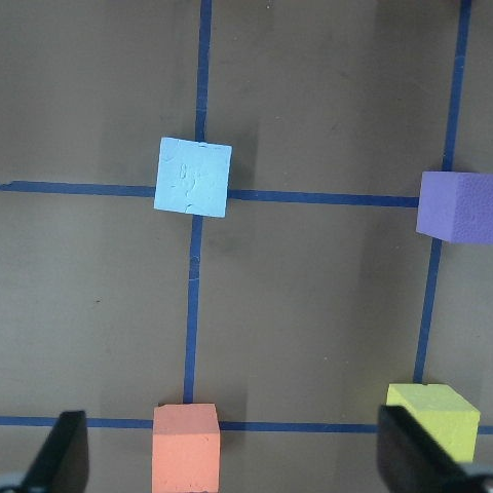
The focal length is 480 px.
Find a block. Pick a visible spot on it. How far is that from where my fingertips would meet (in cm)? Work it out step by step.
Where the fingertips would meet: at (229, 418), depth ~ 16.0 cm
Block: at (186, 428), depth ~ 44.4 cm
Ahead = object depth - fingertip depth = 44.4 - 16.0 = 28.4 cm
Right of the fingertips ~ -1.9 cm
Down from the fingertips ~ 11.2 cm
Straight-line distance = sqrt(ahead**2 + right**2 + down**2) = sqrt(28.4**2 + (-1.9)**2 + 11.2**2) = 30.6 cm
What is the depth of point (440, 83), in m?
0.444
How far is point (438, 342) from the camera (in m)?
0.487
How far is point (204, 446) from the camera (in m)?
0.434
